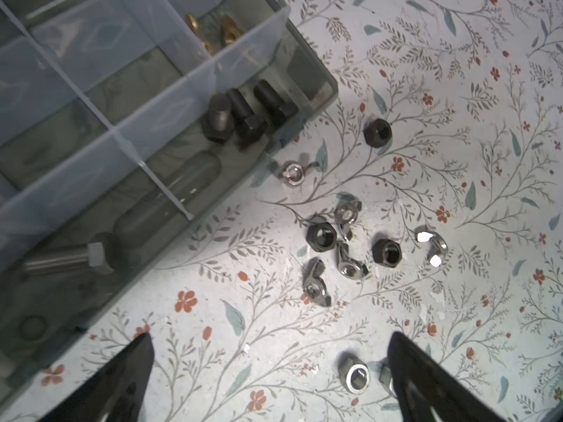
Check the distance from my fingertips to the silver screw at pixel (71, 256). A rough figure will do.
14cm

